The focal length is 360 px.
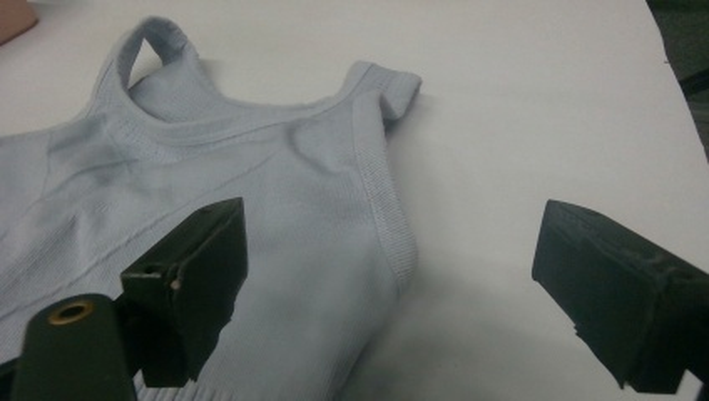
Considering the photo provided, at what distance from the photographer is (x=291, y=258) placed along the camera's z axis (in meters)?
0.174

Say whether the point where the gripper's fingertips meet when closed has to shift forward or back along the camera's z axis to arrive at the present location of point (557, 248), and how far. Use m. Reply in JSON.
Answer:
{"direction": "back", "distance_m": 0.028}

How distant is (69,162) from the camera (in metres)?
0.232

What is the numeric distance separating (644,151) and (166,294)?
0.249m

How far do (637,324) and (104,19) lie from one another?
50.6 centimetres

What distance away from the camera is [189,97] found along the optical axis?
0.871ft

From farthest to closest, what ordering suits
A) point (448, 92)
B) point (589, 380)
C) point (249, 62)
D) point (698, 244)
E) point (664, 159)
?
point (249, 62)
point (448, 92)
point (664, 159)
point (698, 244)
point (589, 380)

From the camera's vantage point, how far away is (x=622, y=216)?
0.595 feet

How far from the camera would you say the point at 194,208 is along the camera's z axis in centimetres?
20.3

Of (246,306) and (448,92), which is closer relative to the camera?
(246,306)

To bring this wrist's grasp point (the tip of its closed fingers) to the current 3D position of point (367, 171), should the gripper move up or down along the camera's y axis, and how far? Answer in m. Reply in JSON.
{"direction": "up", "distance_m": 0.021}

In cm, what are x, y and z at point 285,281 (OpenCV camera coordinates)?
(-3.2, 3.7, 16.7)

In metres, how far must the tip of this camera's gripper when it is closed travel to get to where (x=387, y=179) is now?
0.067

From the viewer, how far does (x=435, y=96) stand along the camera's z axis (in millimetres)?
254

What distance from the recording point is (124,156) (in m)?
0.239

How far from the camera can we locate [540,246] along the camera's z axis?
0.090 m

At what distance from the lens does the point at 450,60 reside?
0.279 meters

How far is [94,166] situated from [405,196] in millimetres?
198

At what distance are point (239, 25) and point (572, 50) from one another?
29.2cm

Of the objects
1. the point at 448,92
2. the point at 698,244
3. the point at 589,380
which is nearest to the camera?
the point at 589,380

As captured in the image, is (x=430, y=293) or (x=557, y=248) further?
(x=430, y=293)

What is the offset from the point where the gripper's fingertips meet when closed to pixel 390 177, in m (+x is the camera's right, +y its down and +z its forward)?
(0.009, -0.017, 0.064)

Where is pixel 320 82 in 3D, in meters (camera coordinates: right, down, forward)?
(-0.026, -0.090, 0.278)

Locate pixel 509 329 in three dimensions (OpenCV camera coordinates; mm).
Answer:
(66, 55, 153)

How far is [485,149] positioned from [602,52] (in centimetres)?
14.2

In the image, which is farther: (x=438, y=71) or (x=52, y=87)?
(x=52, y=87)

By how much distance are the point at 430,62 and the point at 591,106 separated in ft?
0.377
